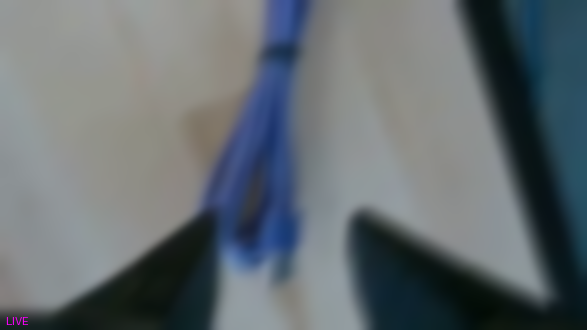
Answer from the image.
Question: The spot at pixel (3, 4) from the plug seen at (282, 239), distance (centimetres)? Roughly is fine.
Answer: ~13 cm

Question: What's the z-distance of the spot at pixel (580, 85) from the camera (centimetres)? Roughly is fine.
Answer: ~21 cm

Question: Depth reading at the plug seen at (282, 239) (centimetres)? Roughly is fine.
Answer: ~16 cm

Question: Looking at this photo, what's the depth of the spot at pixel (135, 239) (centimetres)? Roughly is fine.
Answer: ~16 cm

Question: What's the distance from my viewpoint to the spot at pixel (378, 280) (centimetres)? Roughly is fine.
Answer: ~9 cm

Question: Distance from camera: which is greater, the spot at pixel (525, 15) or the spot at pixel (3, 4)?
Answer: the spot at pixel (525, 15)

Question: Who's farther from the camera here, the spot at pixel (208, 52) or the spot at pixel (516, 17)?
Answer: the spot at pixel (516, 17)

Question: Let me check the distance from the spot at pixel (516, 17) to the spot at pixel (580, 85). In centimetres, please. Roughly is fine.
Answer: ~5 cm

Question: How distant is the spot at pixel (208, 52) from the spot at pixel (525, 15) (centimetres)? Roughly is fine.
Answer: ~14 cm

